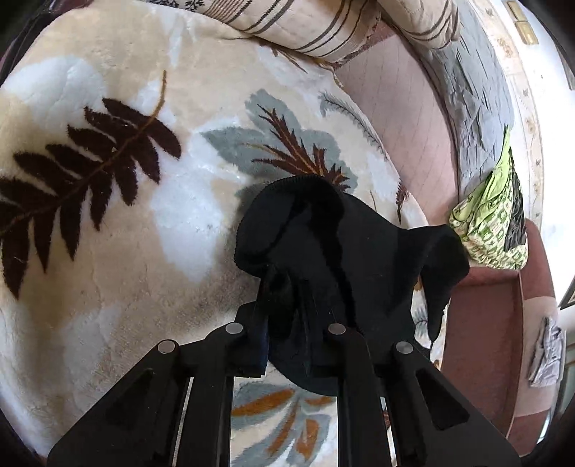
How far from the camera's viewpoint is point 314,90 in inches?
8.97

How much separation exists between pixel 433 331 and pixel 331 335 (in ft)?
1.633

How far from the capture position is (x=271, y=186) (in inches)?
5.42

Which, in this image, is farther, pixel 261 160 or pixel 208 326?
pixel 261 160

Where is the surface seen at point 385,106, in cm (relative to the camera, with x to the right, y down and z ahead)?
(20.8, -26.6, 36.9)

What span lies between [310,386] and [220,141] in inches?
7.13

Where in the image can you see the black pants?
(323, 252)

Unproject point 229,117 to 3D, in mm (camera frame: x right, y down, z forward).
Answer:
(-40, -84, 139)

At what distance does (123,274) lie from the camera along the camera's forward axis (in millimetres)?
84

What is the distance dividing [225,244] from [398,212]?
1.047 ft

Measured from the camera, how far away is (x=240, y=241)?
0.126m

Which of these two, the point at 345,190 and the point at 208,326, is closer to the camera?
the point at 208,326

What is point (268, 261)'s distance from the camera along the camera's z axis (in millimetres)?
130

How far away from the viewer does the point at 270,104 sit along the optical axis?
0.171 m

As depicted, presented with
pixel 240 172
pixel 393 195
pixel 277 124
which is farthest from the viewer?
pixel 393 195

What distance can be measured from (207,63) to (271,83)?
69mm

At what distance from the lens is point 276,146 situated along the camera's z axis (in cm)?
16.6

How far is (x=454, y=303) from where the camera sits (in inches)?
25.71
